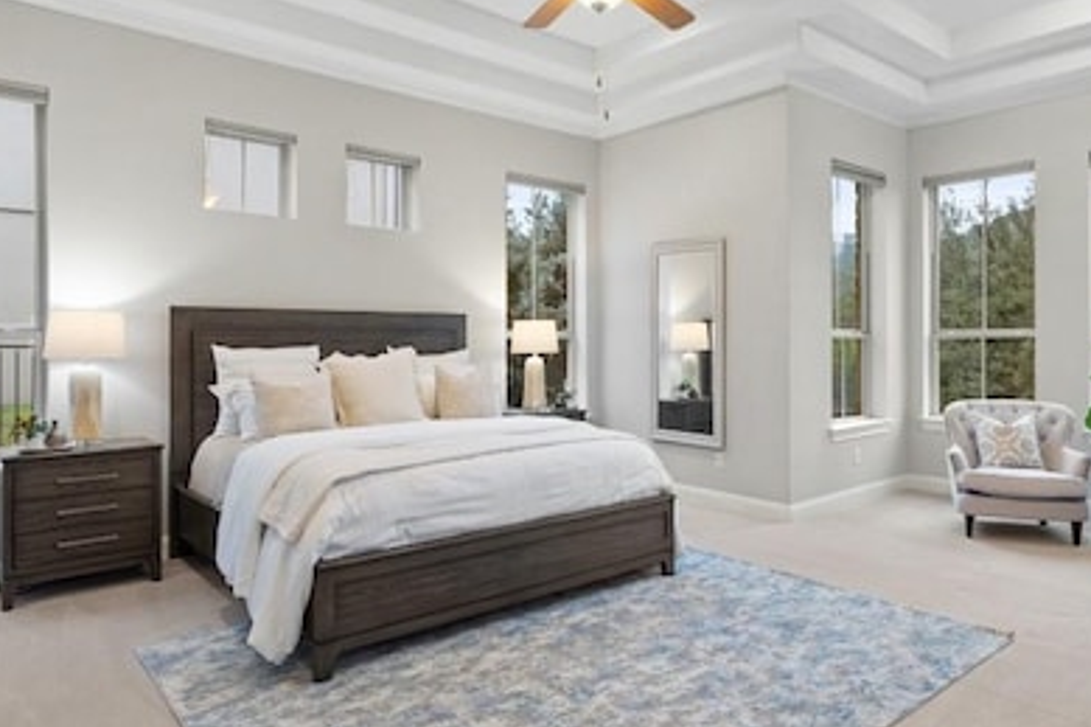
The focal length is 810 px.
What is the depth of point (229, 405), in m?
4.602
